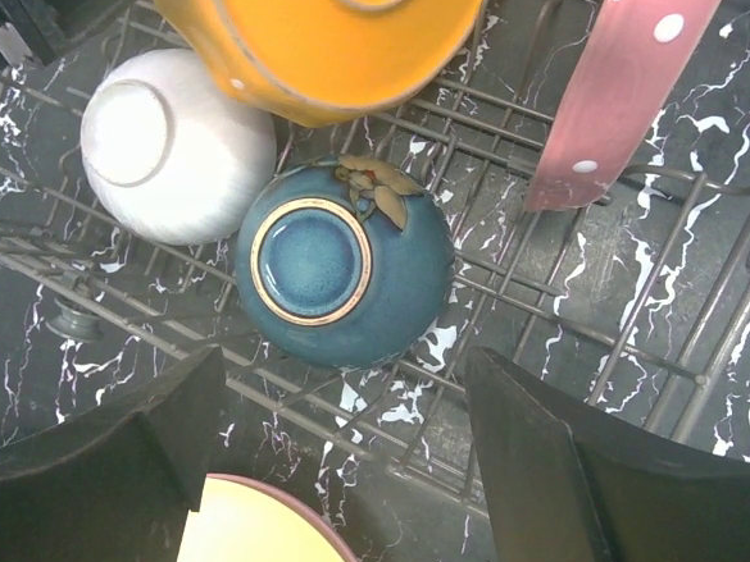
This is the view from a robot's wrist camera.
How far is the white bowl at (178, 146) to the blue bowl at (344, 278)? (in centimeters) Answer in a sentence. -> In the real scene, the white bowl at (178, 146) and the blue bowl at (344, 278) are separated by 11 centimetres, point to point.
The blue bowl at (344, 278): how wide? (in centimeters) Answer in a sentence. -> The blue bowl at (344, 278) is roughly 11 centimetres across.
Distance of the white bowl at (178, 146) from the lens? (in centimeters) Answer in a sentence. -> In camera coordinates, the white bowl at (178, 146) has a depth of 29 centimetres.
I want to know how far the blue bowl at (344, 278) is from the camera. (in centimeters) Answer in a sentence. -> Looking through the camera, the blue bowl at (344, 278) is about 25 centimetres away.
